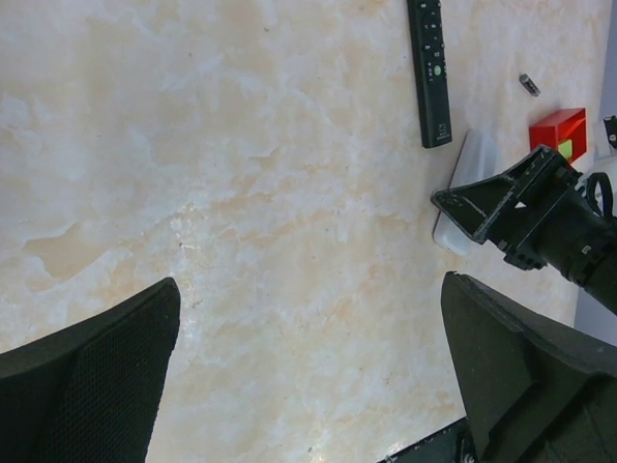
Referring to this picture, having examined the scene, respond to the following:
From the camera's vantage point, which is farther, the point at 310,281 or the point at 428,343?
the point at 428,343

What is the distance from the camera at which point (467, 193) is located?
1.400ft

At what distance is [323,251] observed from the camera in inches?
15.07

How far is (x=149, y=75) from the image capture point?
0.275 m

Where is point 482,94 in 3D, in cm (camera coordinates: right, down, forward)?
(19.8, -15.5, 50.1)

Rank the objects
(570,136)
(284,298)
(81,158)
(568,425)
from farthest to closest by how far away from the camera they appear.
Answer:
(570,136), (284,298), (81,158), (568,425)

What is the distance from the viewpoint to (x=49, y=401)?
0.236 ft

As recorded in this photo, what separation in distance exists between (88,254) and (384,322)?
282 millimetres

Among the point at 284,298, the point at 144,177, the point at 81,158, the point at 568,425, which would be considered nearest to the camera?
the point at 568,425

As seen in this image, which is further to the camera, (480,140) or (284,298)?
(480,140)

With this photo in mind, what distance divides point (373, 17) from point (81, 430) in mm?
386

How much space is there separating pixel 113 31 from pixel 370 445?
1.402 ft

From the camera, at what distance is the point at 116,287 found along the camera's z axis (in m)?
0.280

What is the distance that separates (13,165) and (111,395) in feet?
0.643

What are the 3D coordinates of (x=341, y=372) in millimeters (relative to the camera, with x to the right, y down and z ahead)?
(30, 131, 416)

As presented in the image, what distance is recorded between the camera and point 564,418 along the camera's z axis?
0.082m

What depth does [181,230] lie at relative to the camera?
301 millimetres

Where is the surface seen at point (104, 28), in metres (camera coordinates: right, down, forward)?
(-0.118, -0.117, 0.256)

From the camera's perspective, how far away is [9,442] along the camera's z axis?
2.47 inches

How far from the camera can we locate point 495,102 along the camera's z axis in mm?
519

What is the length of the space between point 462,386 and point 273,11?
289 mm

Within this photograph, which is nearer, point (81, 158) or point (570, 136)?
point (81, 158)

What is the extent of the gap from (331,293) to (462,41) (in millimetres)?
299
